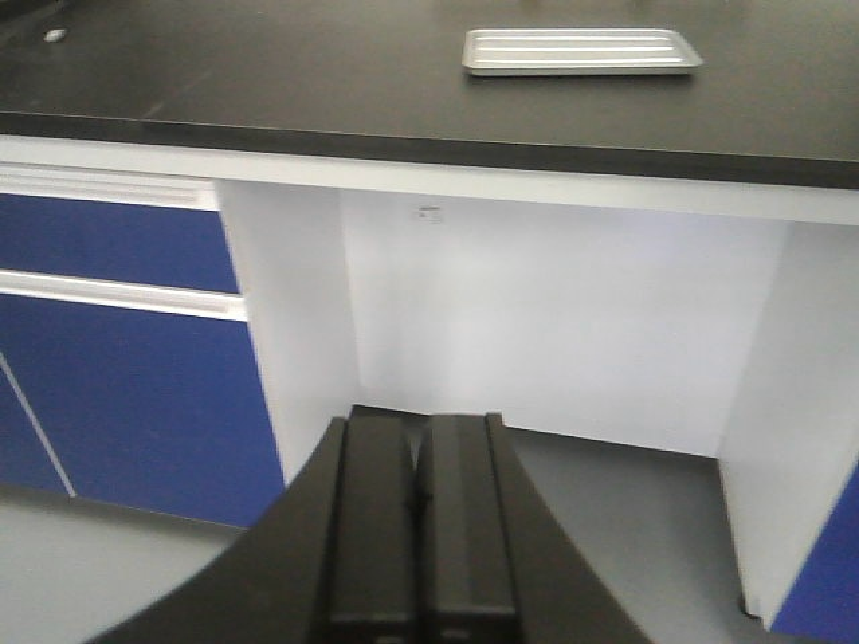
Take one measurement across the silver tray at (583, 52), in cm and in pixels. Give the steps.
Actual size ≈ 24.1 cm
Opposite edges: (463, 52), (694, 52)
Apparent size = 694 - 463 = 231 px
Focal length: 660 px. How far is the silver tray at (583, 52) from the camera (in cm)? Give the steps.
Distance = focal length × actual size / apparent size = 660 × 24.1 / 231 = 68.9 cm
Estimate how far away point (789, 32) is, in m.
0.772
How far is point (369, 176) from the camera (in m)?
0.615
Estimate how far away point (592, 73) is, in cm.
67.6
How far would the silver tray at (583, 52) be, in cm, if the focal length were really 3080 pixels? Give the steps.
Distance = focal length × actual size / apparent size = 3080 × 24.1 / 231 = 321.3 cm
